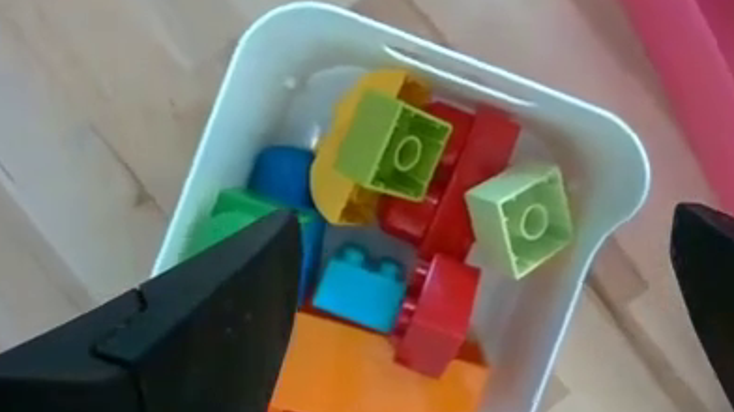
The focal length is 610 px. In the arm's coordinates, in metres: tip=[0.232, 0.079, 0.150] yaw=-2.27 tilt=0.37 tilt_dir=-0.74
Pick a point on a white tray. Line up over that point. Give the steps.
White tray: pixel (600, 143)
Going straight down, the gripper lands at: (469, 192)
Offset right in the image ≈ 0.045 m
Offset up in the image ≈ 0.018 m
Image right, in the arm's axes = (cos(yaw), sin(yaw)) = (cos(-2.27), sin(-2.27)) = (-0.644, -0.765)
Image up, in the arm's axes = (-sin(yaw), cos(yaw)) = (0.765, -0.644)
Move = offset right × image right + offset up × image up = 0.045 × (-0.644, -0.765) + 0.018 × (0.765, -0.644) = (-0.015, -0.046) m
New position = tip + move = (0.232, 0.079) + (-0.015, -0.046) = (0.217, 0.033) m
Distance to move = √((-0.015)² + (-0.046)²) = 0.048 m
Lined up before moving (within 0.02 m)? 0.048 ≥ 0.02, so no
